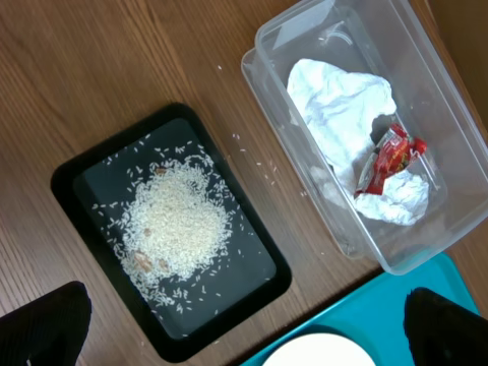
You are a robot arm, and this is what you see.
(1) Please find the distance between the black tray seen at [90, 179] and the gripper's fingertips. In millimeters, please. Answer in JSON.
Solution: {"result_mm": 372}
